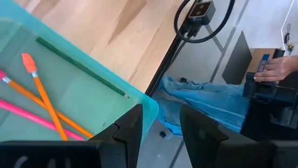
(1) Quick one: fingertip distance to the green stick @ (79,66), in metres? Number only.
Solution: 0.189
